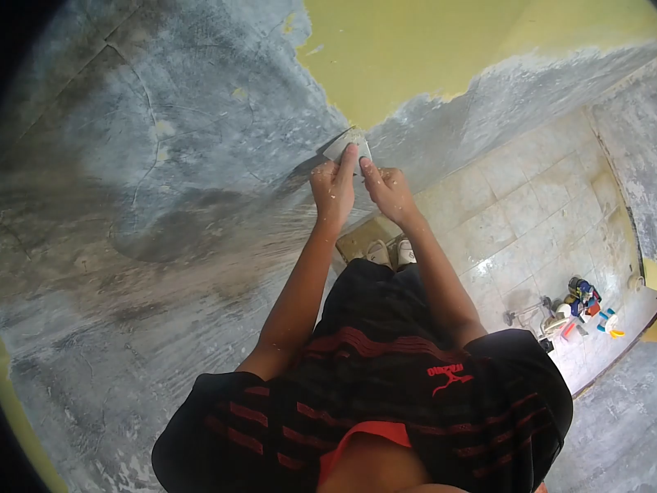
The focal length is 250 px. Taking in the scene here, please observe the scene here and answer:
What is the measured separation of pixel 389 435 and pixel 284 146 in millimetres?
344

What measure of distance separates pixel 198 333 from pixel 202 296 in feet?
0.464

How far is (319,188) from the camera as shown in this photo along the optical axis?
1.275 feet

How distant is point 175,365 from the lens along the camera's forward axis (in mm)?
547

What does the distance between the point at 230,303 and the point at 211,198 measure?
63.6cm

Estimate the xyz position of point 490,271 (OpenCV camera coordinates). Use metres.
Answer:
(1.416, 0.208, 1.885)

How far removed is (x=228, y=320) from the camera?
813 millimetres

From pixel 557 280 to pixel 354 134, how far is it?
2.545 metres

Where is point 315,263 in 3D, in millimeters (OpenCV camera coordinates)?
(-20, 27, 398)

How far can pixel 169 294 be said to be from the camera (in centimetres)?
66.3

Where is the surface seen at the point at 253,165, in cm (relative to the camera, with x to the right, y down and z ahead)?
(-10.7, -11.2, 33.1)

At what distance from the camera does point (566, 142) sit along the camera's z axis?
1455mm

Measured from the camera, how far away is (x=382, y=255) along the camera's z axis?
1350 mm

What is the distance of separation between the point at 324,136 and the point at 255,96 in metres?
0.170

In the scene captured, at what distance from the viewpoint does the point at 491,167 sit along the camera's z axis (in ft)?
5.868

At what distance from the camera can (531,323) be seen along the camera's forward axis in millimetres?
1731

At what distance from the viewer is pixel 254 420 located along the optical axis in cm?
18.4
